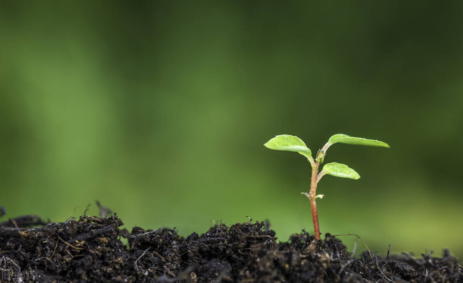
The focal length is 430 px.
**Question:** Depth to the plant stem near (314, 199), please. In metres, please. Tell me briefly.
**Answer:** Close to 0.180 metres.

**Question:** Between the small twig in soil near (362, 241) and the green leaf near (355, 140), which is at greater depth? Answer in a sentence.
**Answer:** The small twig in soil lies farther out.

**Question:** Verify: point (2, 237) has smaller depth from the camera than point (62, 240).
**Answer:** No.

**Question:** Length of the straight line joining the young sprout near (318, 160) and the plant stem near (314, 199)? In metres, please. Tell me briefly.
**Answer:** Around 0.017 metres.

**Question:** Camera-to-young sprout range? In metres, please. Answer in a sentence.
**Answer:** It's 0.177 metres away.

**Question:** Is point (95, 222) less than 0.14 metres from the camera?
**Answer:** No.

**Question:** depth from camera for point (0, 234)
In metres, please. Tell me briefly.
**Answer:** Looks like 0.196 metres.

